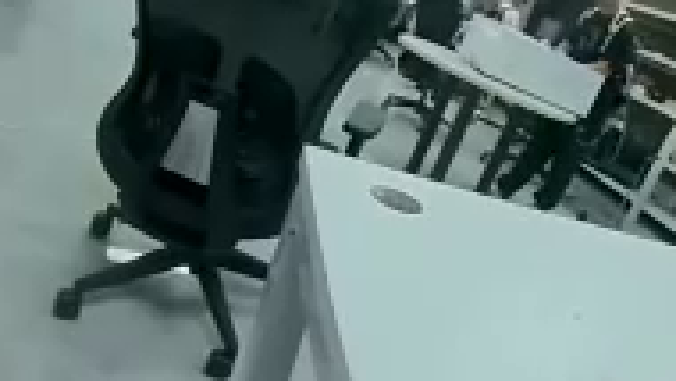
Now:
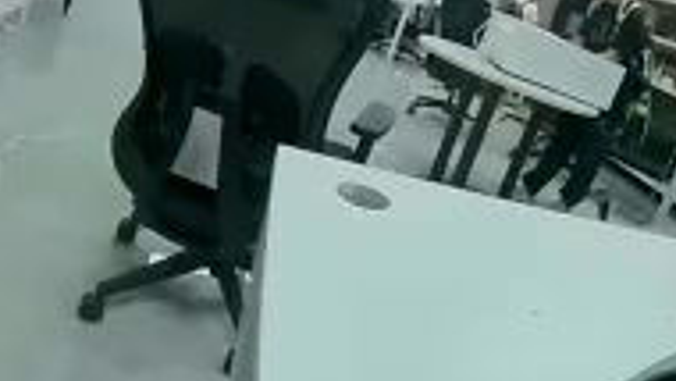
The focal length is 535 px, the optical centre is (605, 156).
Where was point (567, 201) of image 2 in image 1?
[541, 206]
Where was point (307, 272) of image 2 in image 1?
[364, 276]
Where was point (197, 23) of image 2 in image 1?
[192, 13]
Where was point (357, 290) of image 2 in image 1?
[414, 294]
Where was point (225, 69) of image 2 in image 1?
[222, 62]
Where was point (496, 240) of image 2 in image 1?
[522, 245]
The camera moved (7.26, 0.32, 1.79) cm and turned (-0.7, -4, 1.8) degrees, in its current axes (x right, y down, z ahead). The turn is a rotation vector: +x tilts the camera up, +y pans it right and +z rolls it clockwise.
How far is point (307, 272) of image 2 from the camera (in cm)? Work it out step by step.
Same point in image 1: (364, 276)
Lens distortion: too large to triangulate
Estimated depth ≈ 36.1 cm
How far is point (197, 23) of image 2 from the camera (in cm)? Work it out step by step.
Same point in image 1: (192, 13)
Lens distortion: too large to triangulate
Estimated depth ≈ 81.8 cm
